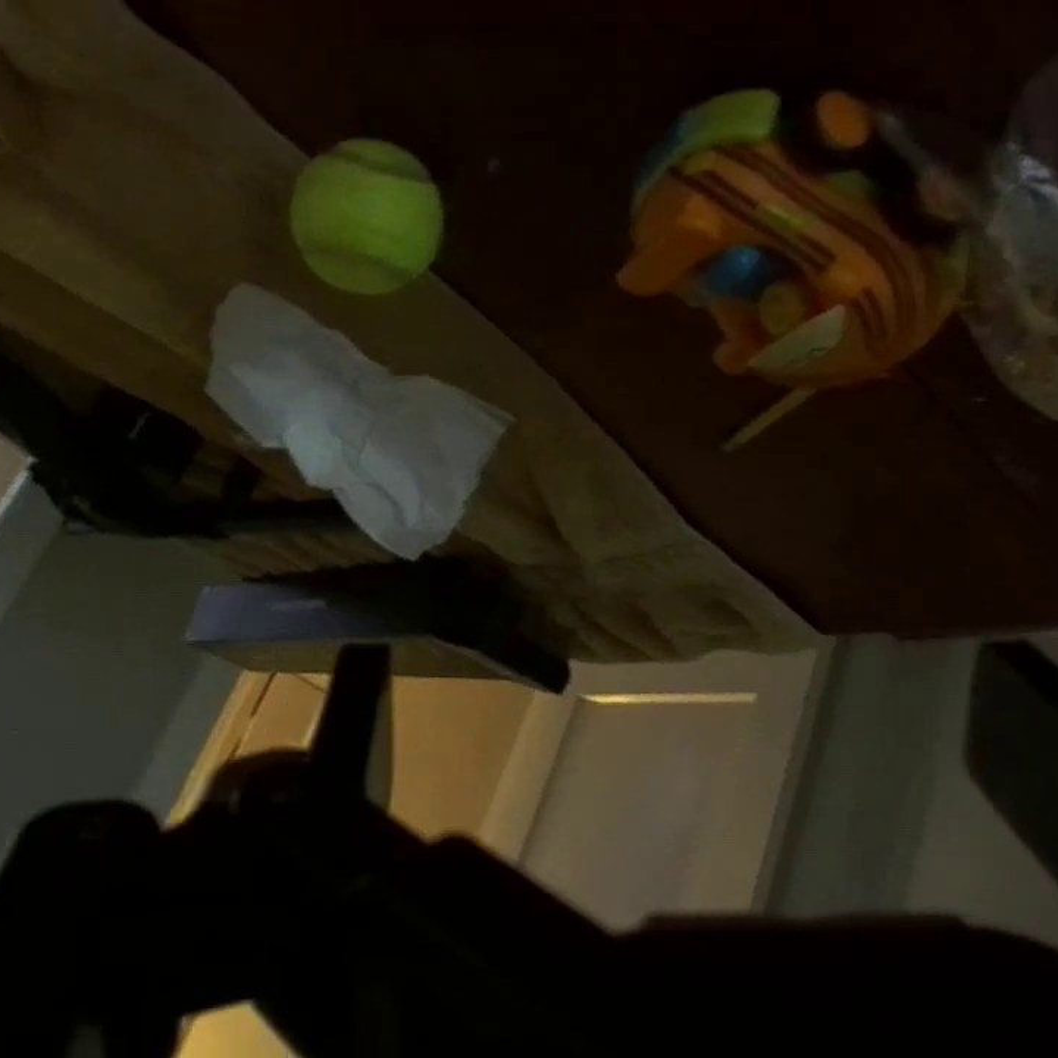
Side to side, the width of the yellow-green tennis ball located at (369, 215) is about 63 mm.
In the comparison between the orange striped toy located at (800, 243) and the crumpled white tissue located at (359, 419), the closer to the camera is the orange striped toy.
